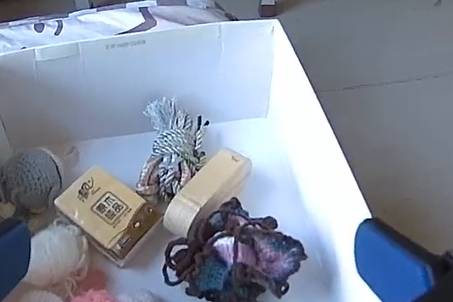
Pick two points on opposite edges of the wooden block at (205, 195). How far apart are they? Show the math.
Actual span ≈ 8.5 cm
Endpoints: (172, 233), (242, 154)
Span in pixels = √((242 − 172)² + (233 − 154)²) = 106 px
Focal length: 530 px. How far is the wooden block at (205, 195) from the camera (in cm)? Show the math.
Distance = focal length × actual span ÷ span in pixels = 530 × 8.5 ÷ 106 = 42.5 cm
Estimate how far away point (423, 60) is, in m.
0.827
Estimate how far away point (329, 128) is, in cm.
34.3
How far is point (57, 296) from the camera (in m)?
0.353
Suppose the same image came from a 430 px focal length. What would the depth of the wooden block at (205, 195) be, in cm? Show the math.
Distance = focal length × actual span ÷ span in pixels = 430 × 8.5 ÷ 106 = 34.5 cm
